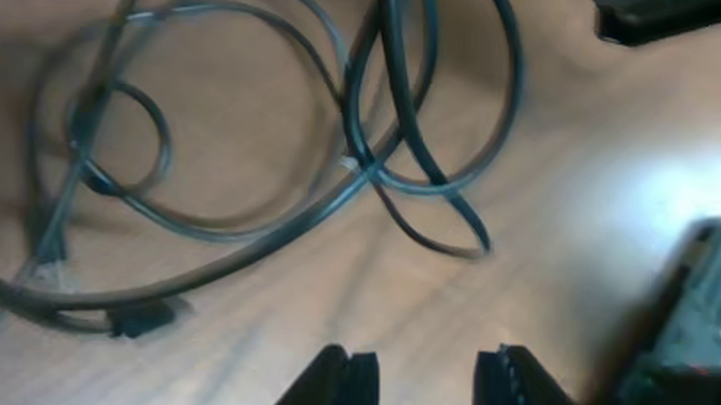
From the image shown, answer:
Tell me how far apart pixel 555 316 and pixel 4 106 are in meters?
0.351

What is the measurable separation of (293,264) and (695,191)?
0.402 m

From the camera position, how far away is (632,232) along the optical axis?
464 millimetres

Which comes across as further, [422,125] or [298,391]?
[422,125]

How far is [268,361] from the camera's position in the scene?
1.028 feet

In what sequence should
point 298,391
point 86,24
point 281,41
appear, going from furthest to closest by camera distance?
point 281,41 > point 86,24 > point 298,391

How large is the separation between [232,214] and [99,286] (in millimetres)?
71

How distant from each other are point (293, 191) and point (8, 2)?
165 millimetres

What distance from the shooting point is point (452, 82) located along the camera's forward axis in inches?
16.06

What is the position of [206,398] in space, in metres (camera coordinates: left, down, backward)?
(0.074, 0.096, -0.297)

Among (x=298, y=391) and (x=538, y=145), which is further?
(x=538, y=145)

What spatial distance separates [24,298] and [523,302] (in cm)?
28.9

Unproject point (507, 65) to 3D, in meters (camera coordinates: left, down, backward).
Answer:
(-0.115, -0.107, -0.437)

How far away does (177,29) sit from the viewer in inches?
12.90

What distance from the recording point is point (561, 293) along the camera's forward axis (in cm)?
41.3

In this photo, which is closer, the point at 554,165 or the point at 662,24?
the point at 662,24

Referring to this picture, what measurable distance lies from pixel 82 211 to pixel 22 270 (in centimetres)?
3.5

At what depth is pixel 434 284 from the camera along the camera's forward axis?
1.208 ft

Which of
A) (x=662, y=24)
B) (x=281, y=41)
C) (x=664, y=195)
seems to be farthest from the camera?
(x=664, y=195)

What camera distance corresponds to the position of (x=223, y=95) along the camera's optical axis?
33.2cm

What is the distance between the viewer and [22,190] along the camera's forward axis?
0.280 meters

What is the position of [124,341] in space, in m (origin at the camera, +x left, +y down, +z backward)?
(0.109, 0.064, -0.286)

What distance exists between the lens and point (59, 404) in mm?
271
